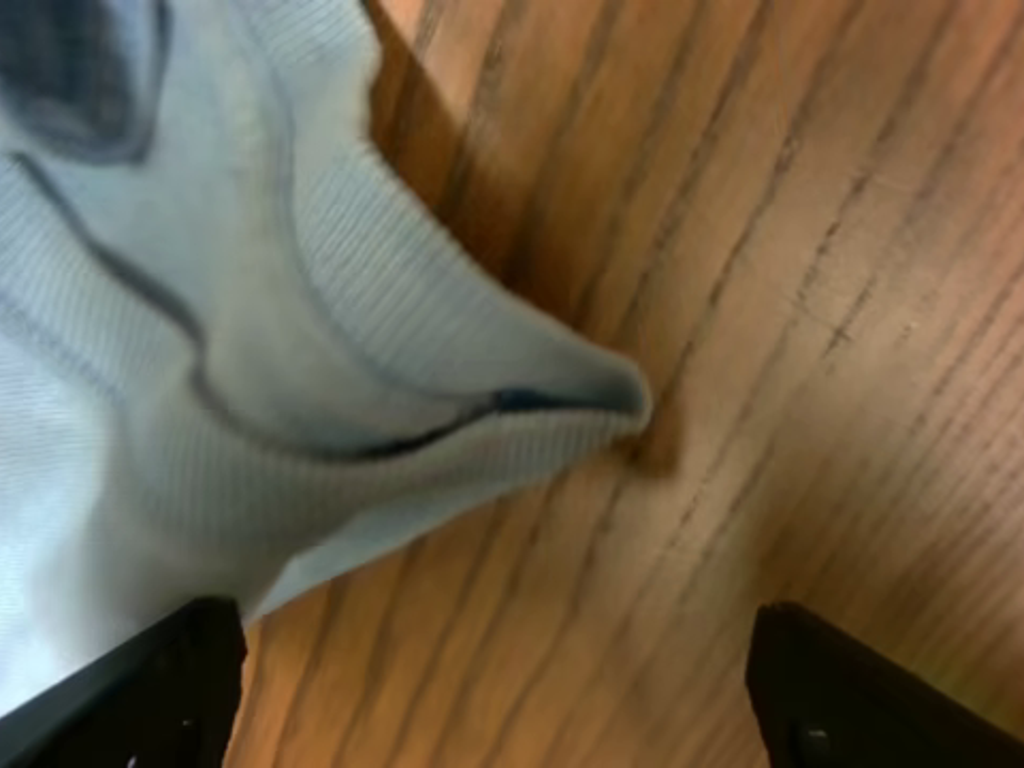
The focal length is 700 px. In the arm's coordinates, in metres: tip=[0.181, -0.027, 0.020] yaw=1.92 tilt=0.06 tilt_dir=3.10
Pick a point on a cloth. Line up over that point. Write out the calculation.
Cloth: pixel (186, 376)
Spot straight below the gripper: (491, 530)
Offset right in the image ≈ -0.048 m
Offset up in the image ≈ 0.028 m
Image right, in the arm's axes = (cos(yaw), sin(yaw)) = (cos(1.92), sin(1.92)) = (-0.342, 0.940)
Image up, in the arm's axes = (-sin(yaw), cos(yaw)) = (-0.940, -0.342)
Move = offset right × image right + offset up × image up = -0.048 × (-0.342, 0.940) + 0.028 × (-0.940, -0.342) = (-0.010, -0.055) m
New position = tip + move = (0.181, -0.027) + (-0.010, -0.055) = (0.171, -0.082) m
Length of the move = √((-0.010)² + (-0.055)²) = 0.056 m
Already lined up (within 0.02 m)? 0.056 ≥ 0.02, so no
